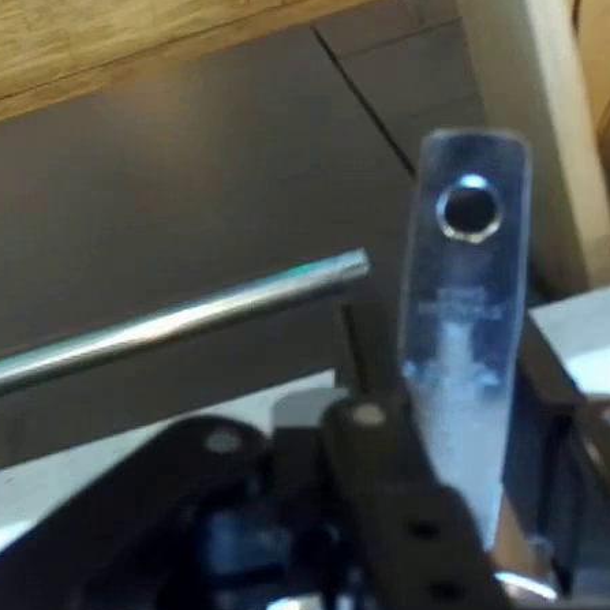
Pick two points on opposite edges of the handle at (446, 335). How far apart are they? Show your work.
Real span ≈ 1.8 cm
Opposite edges: (399, 332), (520, 341)
Span in the image = sqrt((520 - 399)^2 + (341 - 332)^2) = 121 px
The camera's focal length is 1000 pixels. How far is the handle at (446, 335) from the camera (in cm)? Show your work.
Distance = focal length * real span / span in the image = 1000 * 1.8 / 121 = 14.9 cm
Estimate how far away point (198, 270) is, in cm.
45.6
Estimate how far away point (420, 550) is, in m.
0.09
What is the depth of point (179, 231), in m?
0.52
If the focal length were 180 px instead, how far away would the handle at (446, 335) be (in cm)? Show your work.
Distance = focal length * real span / span in the image = 180 * 1.8 / 121 = 2.7 cm
